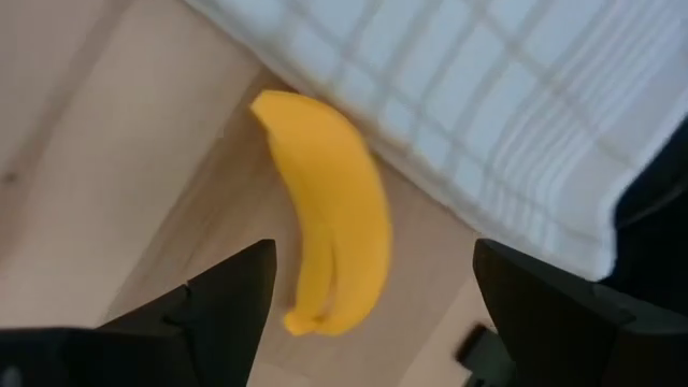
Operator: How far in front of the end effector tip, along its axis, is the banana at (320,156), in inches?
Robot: ~0.7 inches
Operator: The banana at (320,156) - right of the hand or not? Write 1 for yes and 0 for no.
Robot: 0
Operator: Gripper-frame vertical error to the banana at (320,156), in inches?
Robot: up: 1.1 inches
